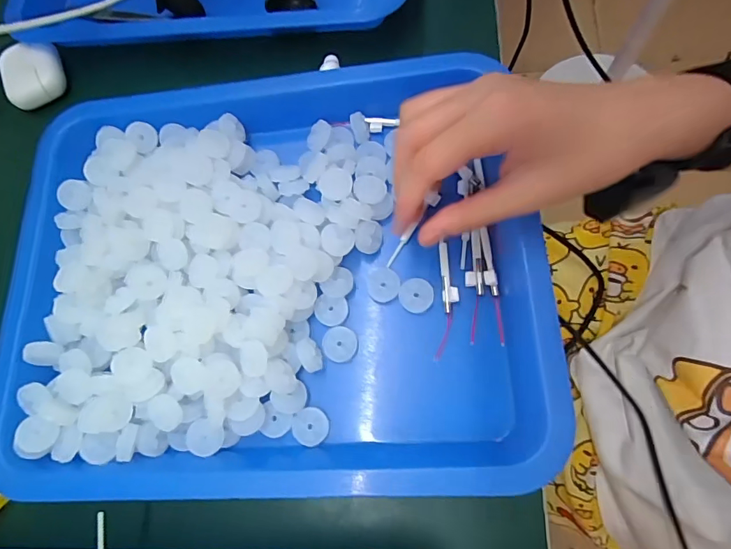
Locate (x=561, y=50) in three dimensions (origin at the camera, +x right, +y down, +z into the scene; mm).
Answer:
(512, -585, 1198)

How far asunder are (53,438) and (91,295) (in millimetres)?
85

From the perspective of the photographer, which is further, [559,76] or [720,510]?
[559,76]

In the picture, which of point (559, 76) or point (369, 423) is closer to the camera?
point (369, 423)

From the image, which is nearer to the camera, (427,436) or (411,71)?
(427,436)

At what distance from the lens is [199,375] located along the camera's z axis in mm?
249

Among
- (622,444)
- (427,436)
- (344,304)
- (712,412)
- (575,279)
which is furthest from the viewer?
(575,279)

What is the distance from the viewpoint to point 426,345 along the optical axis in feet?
0.898

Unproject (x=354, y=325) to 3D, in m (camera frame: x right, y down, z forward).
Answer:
(-0.007, 0.032, 0.282)

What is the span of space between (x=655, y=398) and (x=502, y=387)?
0.680 feet

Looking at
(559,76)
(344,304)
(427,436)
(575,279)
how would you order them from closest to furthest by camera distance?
(427,436) → (344,304) → (575,279) → (559,76)

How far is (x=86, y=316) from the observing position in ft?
0.891

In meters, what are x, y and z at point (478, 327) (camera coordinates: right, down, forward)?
(0.067, 0.032, 0.272)

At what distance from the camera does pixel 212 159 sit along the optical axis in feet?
0.963

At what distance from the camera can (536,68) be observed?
121.9 centimetres

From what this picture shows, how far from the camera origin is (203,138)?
0.296 m

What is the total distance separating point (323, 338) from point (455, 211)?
109 mm

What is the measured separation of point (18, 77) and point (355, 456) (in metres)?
0.387

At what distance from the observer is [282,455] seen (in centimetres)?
26.1

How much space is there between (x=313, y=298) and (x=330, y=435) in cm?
8.1

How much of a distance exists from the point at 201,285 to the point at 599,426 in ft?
1.144

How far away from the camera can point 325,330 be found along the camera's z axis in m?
0.278

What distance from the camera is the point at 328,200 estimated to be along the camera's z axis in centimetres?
28.3
